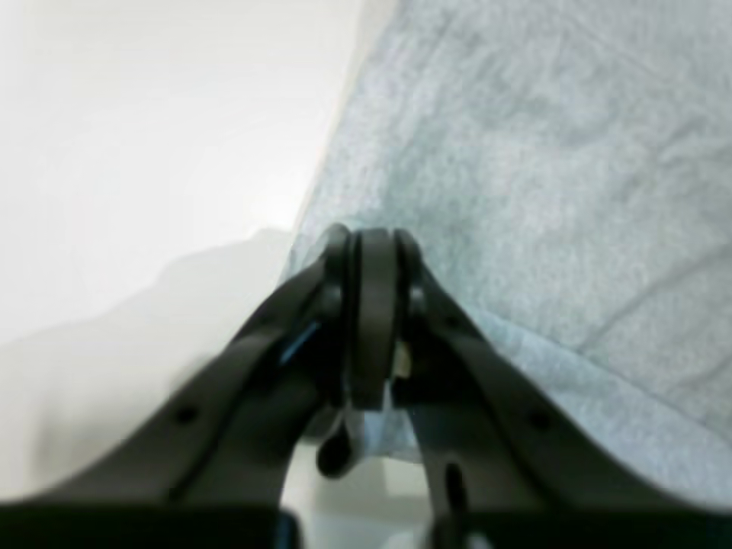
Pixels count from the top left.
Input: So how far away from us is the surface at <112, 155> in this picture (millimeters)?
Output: 116 millimeters
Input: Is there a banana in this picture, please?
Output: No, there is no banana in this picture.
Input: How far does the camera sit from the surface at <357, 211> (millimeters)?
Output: 150 millimeters
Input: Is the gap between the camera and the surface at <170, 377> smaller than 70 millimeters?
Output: no
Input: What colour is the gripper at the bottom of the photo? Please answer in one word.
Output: Black
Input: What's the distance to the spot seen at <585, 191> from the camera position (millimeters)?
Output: 202 millimeters
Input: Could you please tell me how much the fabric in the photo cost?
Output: I'm sorry, but the photo doesn't show what the fabric cost.
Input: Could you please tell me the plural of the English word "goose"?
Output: It is "geese".
